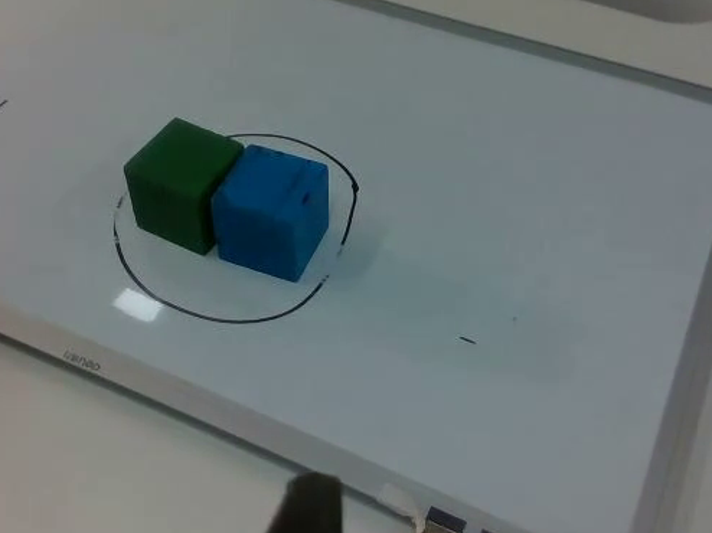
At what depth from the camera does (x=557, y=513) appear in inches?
16.07

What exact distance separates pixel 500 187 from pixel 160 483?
27.8 cm

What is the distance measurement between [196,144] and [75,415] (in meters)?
0.16

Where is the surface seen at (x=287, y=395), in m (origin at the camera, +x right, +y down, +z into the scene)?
(-0.035, 0.066, 0.446)

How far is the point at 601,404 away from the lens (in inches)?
17.74

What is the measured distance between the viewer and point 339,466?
1.379 feet

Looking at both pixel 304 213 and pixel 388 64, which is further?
pixel 388 64

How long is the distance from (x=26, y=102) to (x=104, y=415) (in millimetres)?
264

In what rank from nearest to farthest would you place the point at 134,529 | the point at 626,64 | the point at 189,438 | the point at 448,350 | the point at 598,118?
1. the point at 134,529
2. the point at 189,438
3. the point at 448,350
4. the point at 598,118
5. the point at 626,64

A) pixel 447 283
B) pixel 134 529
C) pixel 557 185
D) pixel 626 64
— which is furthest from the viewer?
pixel 626 64

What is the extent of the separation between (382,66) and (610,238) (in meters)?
0.21

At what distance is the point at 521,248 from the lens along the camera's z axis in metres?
0.52

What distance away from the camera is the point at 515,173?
0.57 meters

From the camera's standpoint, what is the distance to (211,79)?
2.039 ft

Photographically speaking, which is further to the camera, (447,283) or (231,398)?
(447,283)

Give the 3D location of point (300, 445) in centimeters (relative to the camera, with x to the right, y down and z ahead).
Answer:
(-2.7, 8.8, 42.6)

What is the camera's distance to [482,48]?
657 mm

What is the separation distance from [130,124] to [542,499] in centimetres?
35.8

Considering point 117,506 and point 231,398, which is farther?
point 231,398

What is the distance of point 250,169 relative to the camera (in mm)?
483

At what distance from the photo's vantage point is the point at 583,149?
584mm

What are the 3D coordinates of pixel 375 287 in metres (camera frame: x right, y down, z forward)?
(0.011, 0.012, 0.496)

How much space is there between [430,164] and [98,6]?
0.30m
